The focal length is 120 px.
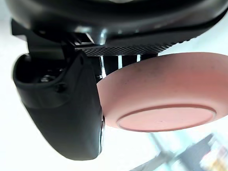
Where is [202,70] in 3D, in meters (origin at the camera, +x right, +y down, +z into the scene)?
(0.051, -0.009, 0.067)

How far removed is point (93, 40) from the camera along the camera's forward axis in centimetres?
6.3

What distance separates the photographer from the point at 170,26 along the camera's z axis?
51 millimetres

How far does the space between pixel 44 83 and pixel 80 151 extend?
4.1 cm

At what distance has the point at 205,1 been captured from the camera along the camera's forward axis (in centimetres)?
4.1

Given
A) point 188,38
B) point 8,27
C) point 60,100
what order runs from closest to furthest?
point 60,100, point 188,38, point 8,27

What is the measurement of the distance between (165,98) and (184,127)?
0.272 ft

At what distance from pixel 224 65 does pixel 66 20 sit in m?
0.090

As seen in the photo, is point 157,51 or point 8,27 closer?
point 157,51

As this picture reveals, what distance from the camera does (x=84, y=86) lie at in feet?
0.167

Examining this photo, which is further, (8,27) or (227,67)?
(8,27)

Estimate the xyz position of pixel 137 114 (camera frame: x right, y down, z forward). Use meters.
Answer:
(0.016, 0.020, 0.082)

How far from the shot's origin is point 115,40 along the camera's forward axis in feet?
0.206

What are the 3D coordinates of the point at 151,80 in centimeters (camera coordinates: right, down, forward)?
(2.2, -0.3, 6.8)

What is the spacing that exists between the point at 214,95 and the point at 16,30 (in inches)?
4.38

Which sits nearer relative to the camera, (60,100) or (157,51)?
(60,100)

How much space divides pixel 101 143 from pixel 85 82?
2.03 inches

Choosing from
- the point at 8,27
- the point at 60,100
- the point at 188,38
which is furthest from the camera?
the point at 8,27

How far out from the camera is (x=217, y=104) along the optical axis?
7.6 centimetres

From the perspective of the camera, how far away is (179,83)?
67mm

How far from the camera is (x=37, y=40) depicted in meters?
0.044

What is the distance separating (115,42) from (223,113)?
0.319 ft

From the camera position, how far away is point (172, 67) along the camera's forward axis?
67 mm
